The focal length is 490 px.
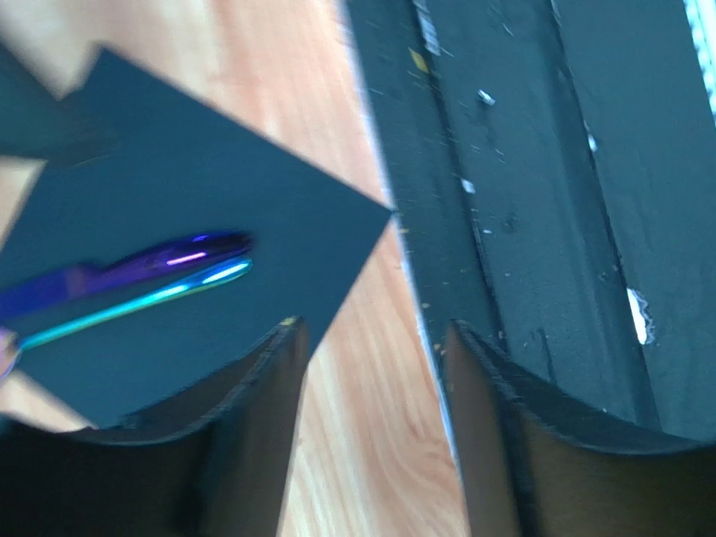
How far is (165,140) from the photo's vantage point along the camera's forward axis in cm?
27.5

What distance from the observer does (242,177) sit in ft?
0.872

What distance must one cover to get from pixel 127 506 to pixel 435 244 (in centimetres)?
20.9

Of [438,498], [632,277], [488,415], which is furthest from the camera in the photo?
[438,498]

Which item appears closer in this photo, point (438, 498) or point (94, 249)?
point (438, 498)

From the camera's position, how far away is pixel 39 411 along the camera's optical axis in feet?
0.976

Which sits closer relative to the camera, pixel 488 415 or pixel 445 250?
pixel 488 415

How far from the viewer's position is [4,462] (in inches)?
1.37

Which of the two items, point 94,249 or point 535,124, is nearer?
point 535,124

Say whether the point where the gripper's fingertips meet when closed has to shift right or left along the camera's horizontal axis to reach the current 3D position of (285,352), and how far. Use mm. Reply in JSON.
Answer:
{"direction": "left", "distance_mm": 23}

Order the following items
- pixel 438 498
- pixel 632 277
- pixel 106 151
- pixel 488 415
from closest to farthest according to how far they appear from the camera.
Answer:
pixel 488 415
pixel 632 277
pixel 438 498
pixel 106 151

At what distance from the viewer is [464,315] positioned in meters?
0.245

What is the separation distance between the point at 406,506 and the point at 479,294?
0.388 ft

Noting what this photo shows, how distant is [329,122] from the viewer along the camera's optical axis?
0.838 ft

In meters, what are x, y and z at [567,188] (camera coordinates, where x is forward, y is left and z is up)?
(0.227, -0.100, 0.038)

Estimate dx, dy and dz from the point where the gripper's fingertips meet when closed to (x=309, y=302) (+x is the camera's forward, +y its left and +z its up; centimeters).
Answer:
(11.1, 3.2, 0.2)

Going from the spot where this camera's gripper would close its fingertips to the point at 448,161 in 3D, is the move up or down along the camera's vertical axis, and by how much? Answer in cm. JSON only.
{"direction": "up", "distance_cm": 7.5}

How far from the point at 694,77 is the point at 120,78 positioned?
0.970 feet

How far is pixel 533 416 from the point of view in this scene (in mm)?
77

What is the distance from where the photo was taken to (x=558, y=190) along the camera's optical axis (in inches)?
8.98

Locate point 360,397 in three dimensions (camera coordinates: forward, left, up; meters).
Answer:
(0.256, -0.002, -0.068)

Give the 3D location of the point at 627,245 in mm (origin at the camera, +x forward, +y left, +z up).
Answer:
(220, -126, 11)

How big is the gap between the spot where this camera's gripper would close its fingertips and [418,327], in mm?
103

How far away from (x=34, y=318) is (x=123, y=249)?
0.073m

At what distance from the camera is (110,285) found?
282 mm

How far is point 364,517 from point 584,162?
0.700 ft

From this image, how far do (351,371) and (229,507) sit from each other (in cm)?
18.5
